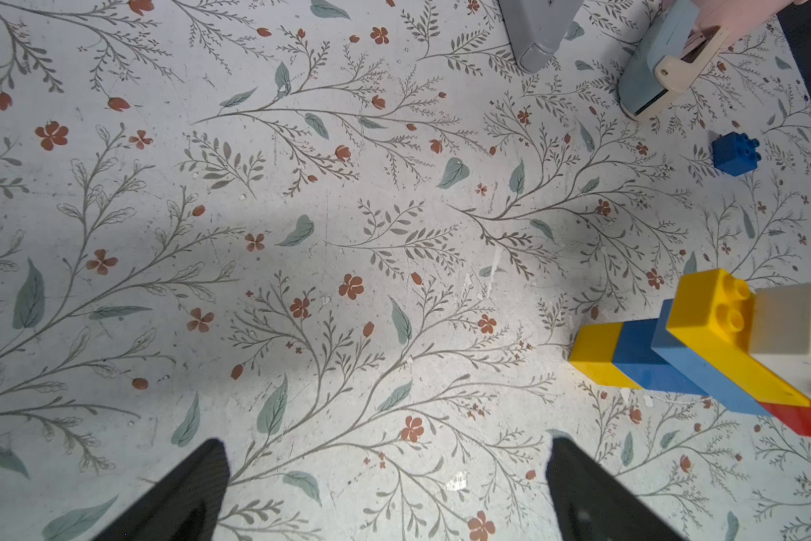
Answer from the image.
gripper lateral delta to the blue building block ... 16 centimeters right
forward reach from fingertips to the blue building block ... 8 centimeters
